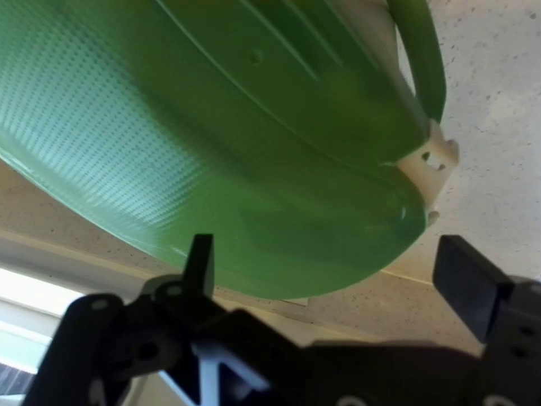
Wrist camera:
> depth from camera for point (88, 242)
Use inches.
22.4 in
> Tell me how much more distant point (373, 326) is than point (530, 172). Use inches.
4.6 in
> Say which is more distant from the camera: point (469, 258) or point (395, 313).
point (395, 313)
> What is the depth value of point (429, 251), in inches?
21.8 in
